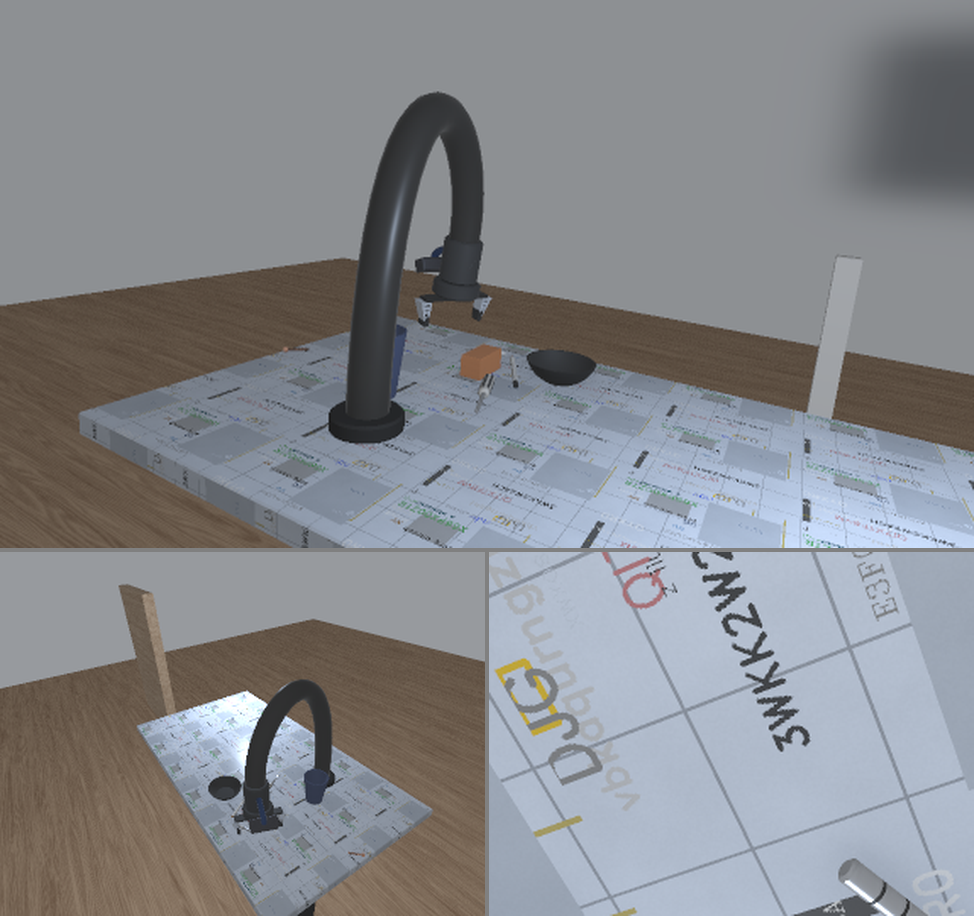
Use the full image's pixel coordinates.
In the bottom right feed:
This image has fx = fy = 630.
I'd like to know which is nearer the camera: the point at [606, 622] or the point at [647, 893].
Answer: The point at [606, 622].
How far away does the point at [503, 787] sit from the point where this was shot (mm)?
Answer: About 148 mm.
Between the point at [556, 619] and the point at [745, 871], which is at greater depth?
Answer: The point at [745, 871].
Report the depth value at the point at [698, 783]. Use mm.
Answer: About 144 mm.
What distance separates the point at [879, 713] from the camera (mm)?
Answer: About 134 mm.
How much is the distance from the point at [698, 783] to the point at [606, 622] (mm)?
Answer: About 41 mm.
